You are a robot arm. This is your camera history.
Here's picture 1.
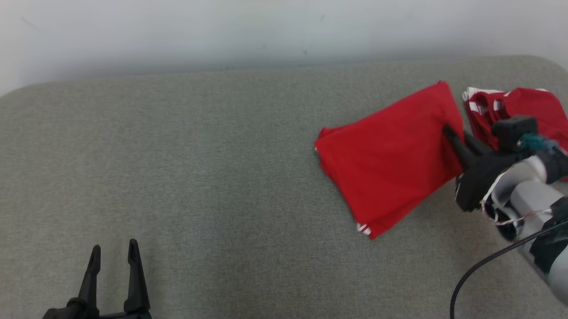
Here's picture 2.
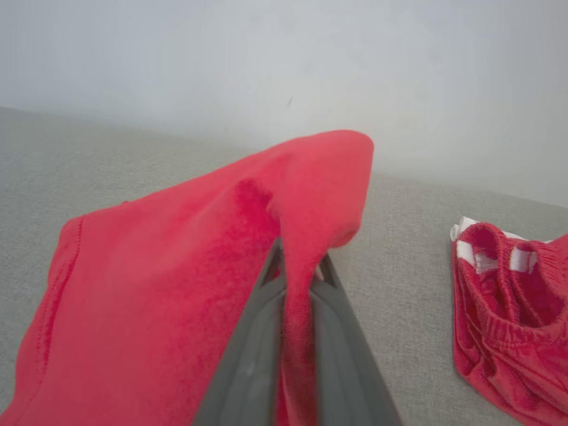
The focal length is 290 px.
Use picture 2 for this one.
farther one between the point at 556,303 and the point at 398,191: the point at 398,191
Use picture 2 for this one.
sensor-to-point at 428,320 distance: 6.9 inches
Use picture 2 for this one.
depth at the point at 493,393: 5.7 inches
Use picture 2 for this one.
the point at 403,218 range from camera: 8.7 inches
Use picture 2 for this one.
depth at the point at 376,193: 9.1 inches
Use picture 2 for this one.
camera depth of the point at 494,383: 5.5 inches
